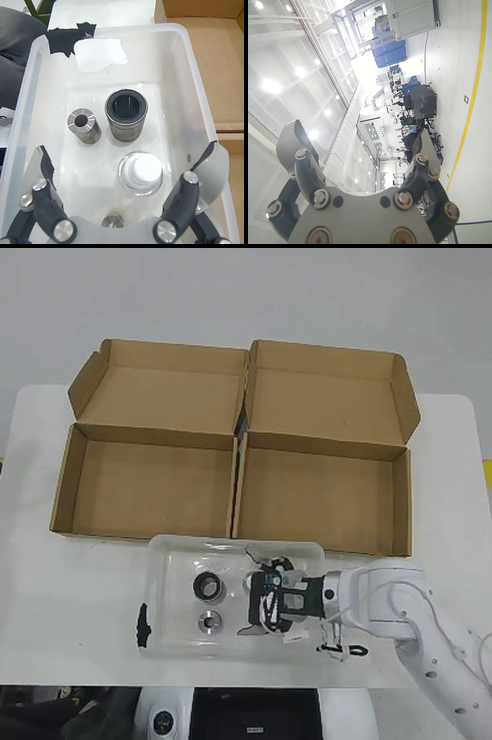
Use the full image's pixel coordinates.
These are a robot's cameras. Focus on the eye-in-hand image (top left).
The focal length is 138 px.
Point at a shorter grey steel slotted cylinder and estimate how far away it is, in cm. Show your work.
Position in the image: (84, 129)
Edge pixels: (76, 135), (95, 116)
Size in the image = √((95 − 76)² + (135 − 116)²) = 27 px
Actual size ≈ 3.6 cm
Distance from the camera = focal length × actual size / size in the image = 138 × 3.6 / 27 = 18.4 cm
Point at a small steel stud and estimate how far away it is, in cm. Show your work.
Position in the image: (112, 220)
Edge pixels: (103, 219), (123, 219)
Size in the image = 123 − 103 = 20 px
Actual size ≈ 2.3 cm
Distance from the camera = focal length × actual size / size in the image = 138 × 2.3 / 20 = 15.9 cm
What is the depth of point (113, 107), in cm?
17.8
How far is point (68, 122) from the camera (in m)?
0.185
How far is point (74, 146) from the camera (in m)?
0.227
